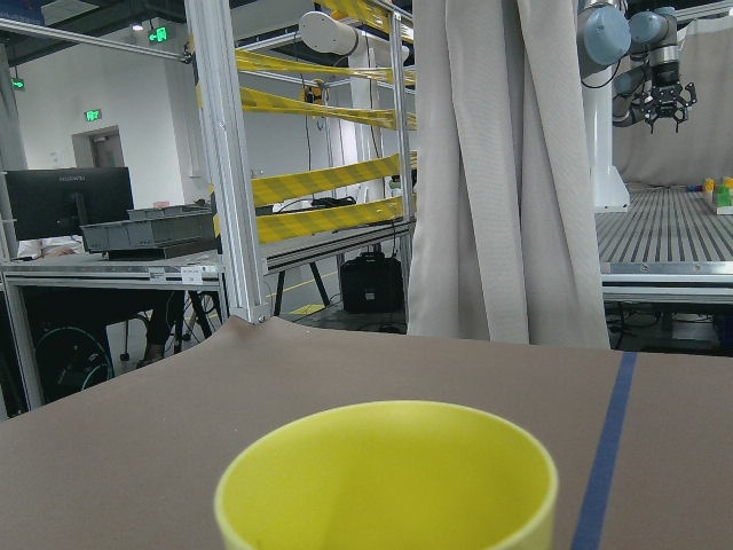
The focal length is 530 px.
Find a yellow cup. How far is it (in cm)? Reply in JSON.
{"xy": [383, 474], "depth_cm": 16.1}
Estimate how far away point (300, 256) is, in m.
1.71
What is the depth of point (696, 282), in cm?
90.9
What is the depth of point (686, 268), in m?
0.94
